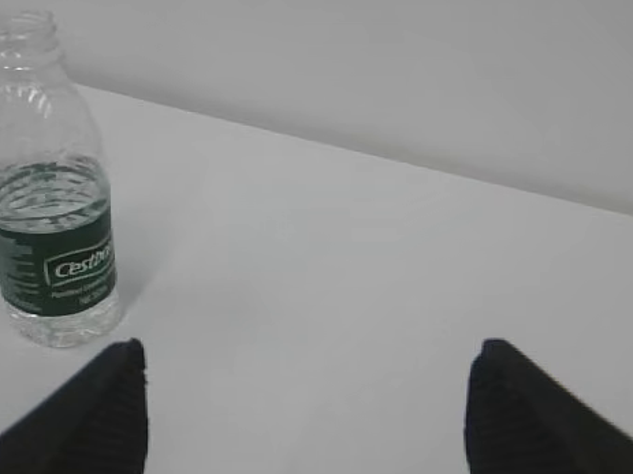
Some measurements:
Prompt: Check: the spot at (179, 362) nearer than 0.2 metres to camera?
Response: no

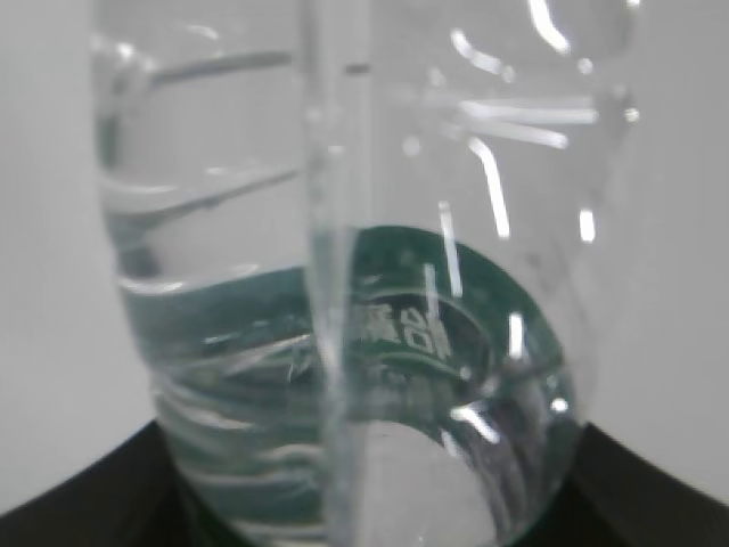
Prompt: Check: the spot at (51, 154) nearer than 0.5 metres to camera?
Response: yes

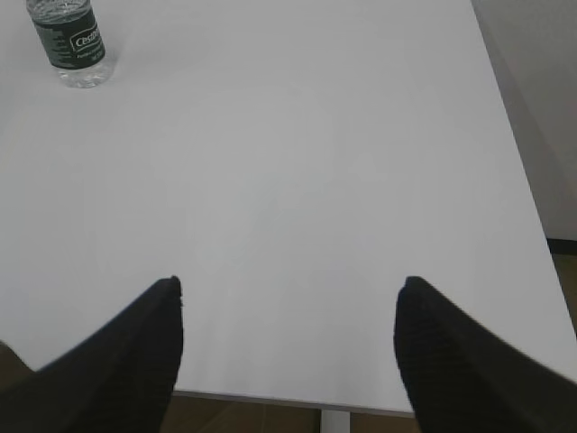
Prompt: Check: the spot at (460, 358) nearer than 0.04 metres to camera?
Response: no

